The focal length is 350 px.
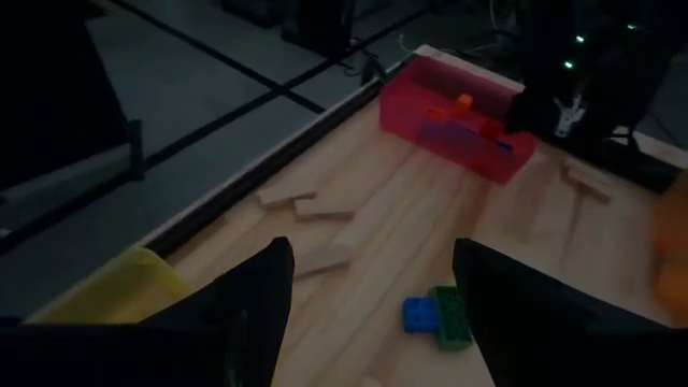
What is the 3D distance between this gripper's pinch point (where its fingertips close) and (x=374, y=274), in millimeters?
315

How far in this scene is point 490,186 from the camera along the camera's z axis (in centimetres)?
54.4

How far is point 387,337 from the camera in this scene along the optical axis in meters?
0.37

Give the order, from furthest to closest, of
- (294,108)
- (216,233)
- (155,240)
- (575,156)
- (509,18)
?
(509,18)
(294,108)
(575,156)
(216,233)
(155,240)

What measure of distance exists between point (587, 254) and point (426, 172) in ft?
0.82

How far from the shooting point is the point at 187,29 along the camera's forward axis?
8.378 ft

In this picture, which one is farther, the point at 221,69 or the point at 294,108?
the point at 221,69

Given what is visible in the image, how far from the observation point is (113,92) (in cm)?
140.8

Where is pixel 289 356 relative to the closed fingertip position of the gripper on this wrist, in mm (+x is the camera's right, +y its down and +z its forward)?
(-66, 138, 233)

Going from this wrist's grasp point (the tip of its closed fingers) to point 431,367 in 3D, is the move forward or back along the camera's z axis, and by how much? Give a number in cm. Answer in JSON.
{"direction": "forward", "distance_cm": 24.2}

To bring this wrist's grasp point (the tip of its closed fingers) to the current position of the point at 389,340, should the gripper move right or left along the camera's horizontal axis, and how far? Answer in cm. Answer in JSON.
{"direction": "right", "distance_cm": 3.5}

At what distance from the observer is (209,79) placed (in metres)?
2.16

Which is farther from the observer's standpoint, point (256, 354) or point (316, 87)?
point (316, 87)

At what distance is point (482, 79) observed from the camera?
0.64 metres

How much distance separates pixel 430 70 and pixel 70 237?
4.728ft

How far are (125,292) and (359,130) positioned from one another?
1.339 feet

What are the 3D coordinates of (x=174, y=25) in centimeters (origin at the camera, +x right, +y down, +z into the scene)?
(-127.8, -127.8, 256.8)

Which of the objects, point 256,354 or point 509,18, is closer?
point 256,354

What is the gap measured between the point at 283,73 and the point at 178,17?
1091 millimetres

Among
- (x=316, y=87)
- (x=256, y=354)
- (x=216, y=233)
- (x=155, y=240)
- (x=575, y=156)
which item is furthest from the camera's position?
(x=316, y=87)

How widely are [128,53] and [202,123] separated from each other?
0.92 metres

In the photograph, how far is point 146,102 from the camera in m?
1.92

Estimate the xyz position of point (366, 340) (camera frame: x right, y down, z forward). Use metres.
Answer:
(0.020, 0.149, 0.362)

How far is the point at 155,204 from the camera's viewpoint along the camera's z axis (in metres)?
1.47

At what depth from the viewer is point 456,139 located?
544 millimetres

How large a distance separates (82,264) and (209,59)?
1572mm

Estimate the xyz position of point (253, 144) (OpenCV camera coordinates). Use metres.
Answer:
(-0.482, -0.270, 1.800)
